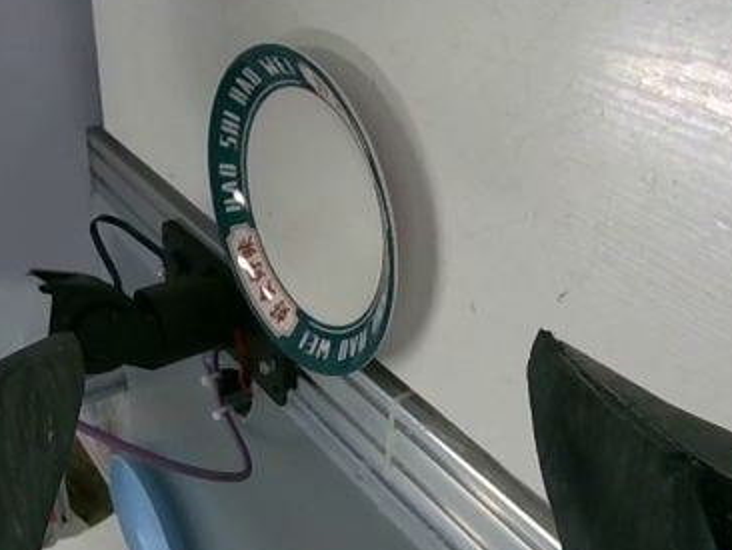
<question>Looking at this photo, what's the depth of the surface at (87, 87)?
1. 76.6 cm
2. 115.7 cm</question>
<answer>1. 76.6 cm</answer>
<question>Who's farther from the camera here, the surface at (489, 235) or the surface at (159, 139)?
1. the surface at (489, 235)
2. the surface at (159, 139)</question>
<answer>2. the surface at (159, 139)</answer>
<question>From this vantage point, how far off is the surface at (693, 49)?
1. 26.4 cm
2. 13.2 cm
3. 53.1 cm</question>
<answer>1. 26.4 cm</answer>
